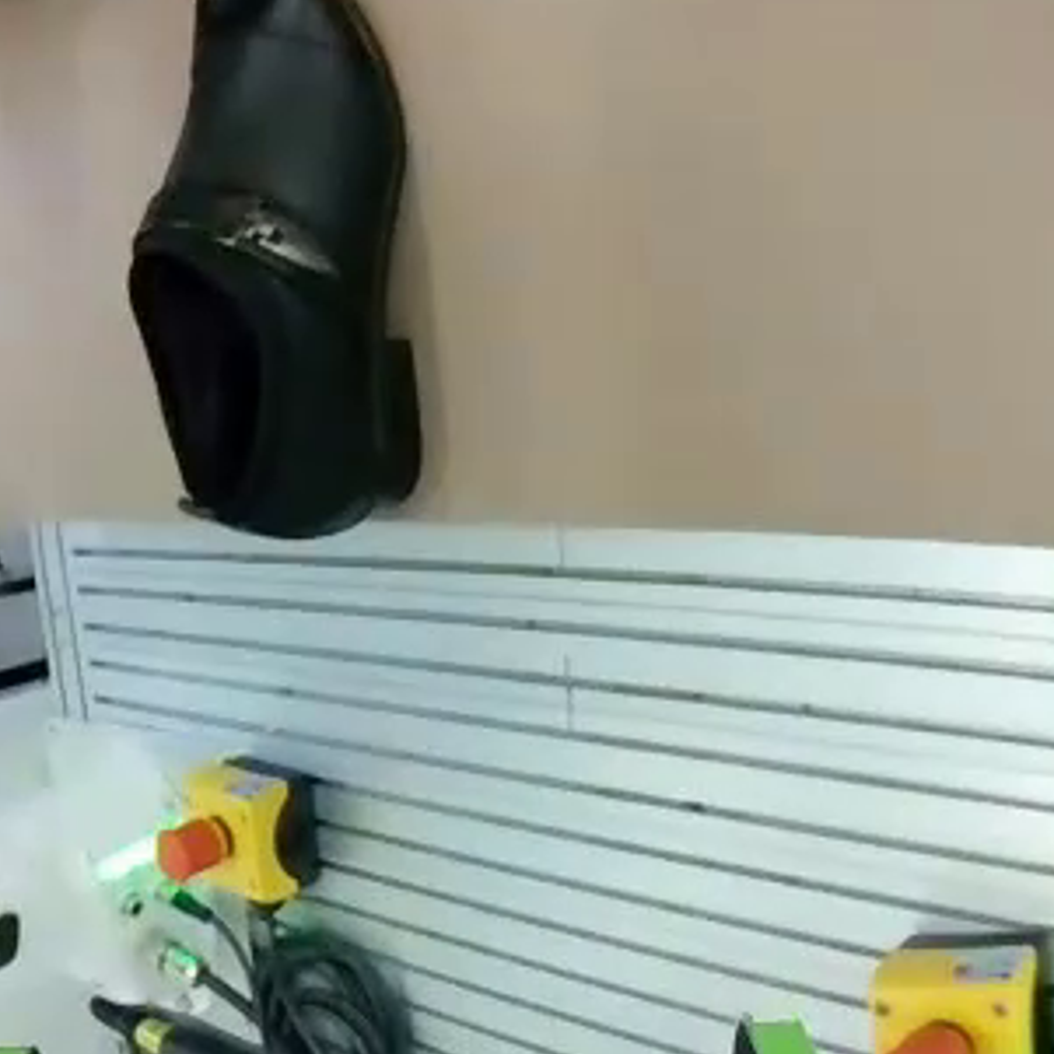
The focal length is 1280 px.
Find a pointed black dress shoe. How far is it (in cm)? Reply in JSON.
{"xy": [267, 239], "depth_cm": 46.1}
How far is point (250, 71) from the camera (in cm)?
47.6
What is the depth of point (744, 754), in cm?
61.9
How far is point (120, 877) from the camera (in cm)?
89.1
